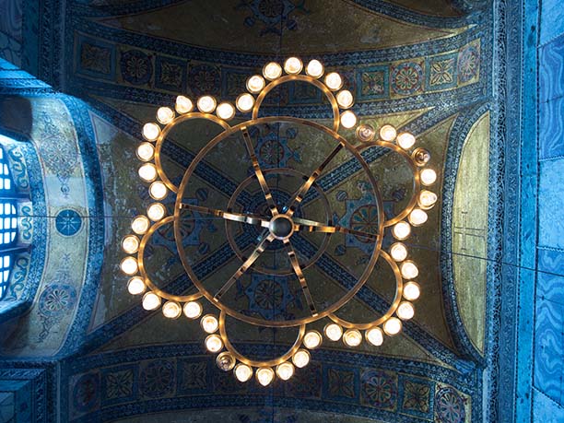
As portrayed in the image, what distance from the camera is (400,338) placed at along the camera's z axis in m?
6.64

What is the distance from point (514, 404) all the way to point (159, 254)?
217 inches

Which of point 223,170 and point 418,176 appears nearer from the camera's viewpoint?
point 418,176

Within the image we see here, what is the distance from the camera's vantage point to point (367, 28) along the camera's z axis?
604 centimetres

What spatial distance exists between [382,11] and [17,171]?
19.3 feet

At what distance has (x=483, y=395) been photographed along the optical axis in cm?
563

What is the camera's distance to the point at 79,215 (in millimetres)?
6233

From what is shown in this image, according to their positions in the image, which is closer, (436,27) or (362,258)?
(436,27)

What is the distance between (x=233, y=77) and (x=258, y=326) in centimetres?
421

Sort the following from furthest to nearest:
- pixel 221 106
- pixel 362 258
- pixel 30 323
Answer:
pixel 362 258, pixel 30 323, pixel 221 106

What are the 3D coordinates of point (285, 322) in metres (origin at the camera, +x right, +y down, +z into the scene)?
(0.03, 0.97, 3.55)

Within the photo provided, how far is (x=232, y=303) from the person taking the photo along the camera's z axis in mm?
7192

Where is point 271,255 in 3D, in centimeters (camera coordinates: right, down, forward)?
(-19, 80, 728)

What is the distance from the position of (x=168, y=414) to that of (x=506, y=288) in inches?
216

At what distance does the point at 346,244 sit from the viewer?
7094 millimetres

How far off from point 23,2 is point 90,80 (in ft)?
4.28

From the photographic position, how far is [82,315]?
6129 mm

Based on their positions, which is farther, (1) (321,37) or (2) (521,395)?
(1) (321,37)

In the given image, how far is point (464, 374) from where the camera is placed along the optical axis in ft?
19.3

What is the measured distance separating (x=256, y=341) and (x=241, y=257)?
3599 mm

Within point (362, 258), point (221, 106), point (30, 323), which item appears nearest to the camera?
point (221, 106)

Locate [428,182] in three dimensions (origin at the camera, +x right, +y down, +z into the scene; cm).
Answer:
(132, -27, 367)

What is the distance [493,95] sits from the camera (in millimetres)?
5173
